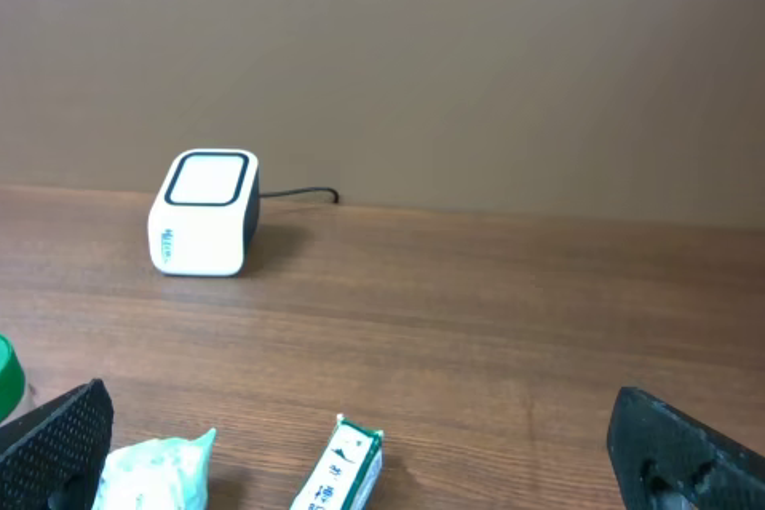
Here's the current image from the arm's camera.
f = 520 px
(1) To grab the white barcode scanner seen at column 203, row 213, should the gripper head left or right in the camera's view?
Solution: left
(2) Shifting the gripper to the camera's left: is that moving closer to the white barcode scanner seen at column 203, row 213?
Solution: yes
